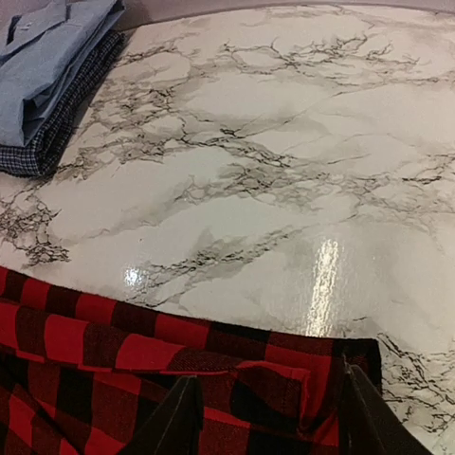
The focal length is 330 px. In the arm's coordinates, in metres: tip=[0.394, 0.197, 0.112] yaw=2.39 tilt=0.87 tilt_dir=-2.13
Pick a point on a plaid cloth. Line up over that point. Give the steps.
Plaid cloth: pixel (34, 160)
Going straight down, the gripper lands at: (293, 374)
Error right in the picture ≈ -0.245 m
Error up in the picture ≈ 0.179 m
Picture right, in the arm's axes = (cos(yaw), sin(yaw)) = (cos(2.39), sin(2.39)) = (-0.731, 0.683)
Picture up, in the arm's axes = (-sin(yaw), cos(yaw)) = (-0.683, -0.731)
Move = error right × picture right + error up × picture up = -0.245 × (-0.731, 0.683) + 0.179 × (-0.683, -0.731) = (0.057, -0.298) m
Goal = tip + move = (0.394, 0.197) + (0.057, -0.298) = (0.451, -0.101) m
Distance to move = √(0.057² + (-0.298)²) = 0.303 m
Lined up before the move (within 0.02 m)? 0.303 ≥ 0.02, so no
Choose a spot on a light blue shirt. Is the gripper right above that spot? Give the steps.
Light blue shirt: pixel (13, 85)
Going straight down, the gripper lands at: (293, 374)
Error right in the picture ≈ -0.270 m
Error up in the picture ≈ 0.250 m
Picture right, in the arm's axes = (cos(yaw), sin(yaw)) = (cos(2.39), sin(2.39)) = (-0.731, 0.683)
Picture up, in the arm's axes = (-sin(yaw), cos(yaw)) = (-0.683, -0.731)
Move = error right × picture right + error up × picture up = -0.270 × (-0.731, 0.683) + 0.250 × (-0.683, -0.731) = (0.027, -0.367) m
Goal = tip + move = (0.394, 0.197) + (0.027, -0.367) = (0.421, -0.170) m
Distance to move = √(0.027² + (-0.367)²) = 0.368 m
Lined up (within 0.02 m)? 0.368 ≥ 0.02, so no
